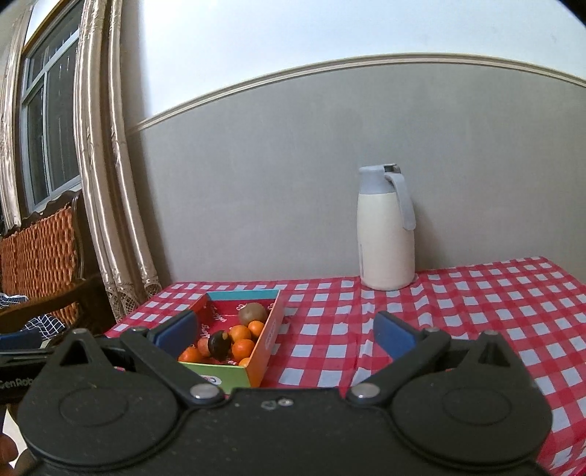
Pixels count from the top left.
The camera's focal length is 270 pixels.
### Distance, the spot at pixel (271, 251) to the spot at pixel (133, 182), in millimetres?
Straight line: 532mm.

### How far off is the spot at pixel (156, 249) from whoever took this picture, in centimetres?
Depth: 84.6cm.

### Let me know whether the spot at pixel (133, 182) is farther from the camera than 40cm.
Yes.

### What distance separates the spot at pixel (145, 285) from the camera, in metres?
Maybe 0.799m.

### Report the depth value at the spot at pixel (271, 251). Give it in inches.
The camera is 28.7in from the spot at pixel (271, 251).

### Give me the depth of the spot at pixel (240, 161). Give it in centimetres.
Somewhere near 68.5cm.

